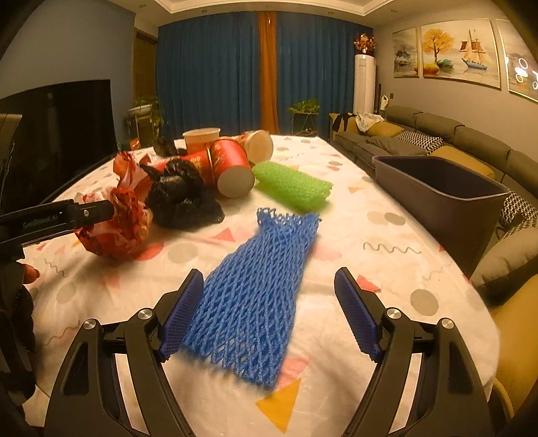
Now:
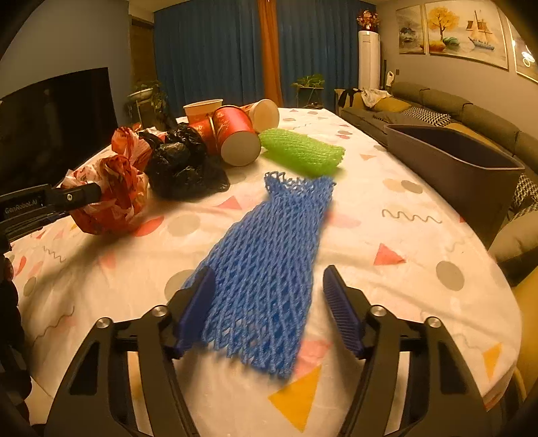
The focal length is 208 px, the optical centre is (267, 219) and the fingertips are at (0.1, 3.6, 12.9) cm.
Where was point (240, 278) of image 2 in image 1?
[233, 302]
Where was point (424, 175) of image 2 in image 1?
[408, 206]
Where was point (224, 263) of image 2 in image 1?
[219, 287]
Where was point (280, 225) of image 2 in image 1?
[269, 258]
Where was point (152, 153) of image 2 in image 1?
[153, 185]
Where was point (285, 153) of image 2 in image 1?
[277, 187]
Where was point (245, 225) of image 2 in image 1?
[239, 256]
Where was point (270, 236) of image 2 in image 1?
[260, 267]
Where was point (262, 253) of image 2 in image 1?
[253, 282]
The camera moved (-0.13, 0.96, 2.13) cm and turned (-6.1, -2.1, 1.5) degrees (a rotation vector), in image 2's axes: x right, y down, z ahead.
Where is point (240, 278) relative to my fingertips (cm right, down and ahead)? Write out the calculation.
Same point in image 1: (233, 302)
Lens distortion: small
Without the rotation = (233, 302) rotated by (6.1, 2.1, -1.5) degrees = (244, 278)
Shift in x = 244 - 240 = 4 px, too small to triangulate
Depth by eye ~ 12.1 cm
Right of the camera = (x - centre x) * depth / focal length = (240 - 267) * 12.1 / 208 = -1.6 cm
Down from the camera = (y - centre y) * depth / focal length = (278 - 219) * 12.1 / 208 = 3.4 cm
Offset = (right, down, depth) - fingertips = (-1.6, 3.4, 12.1) - (0.1, 3.6, 12.9) = (-1.7, -0.2, -0.8) cm
Between the fingers? yes
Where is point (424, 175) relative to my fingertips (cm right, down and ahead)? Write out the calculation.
Same point in image 1: (408, 206)
Lens distortion: too large to triangulate
Depth by eye ~ 22.0 cm
Right of the camera ~ 21.4 cm
Down from the camera ~ -6.0 cm
Offset = (right, down, depth) - fingertips = (21.4, -6.0, 22.0) - (0.1, 3.6, 12.9) = (21.3, -9.6, 9.1) cm
Between the fingers? no
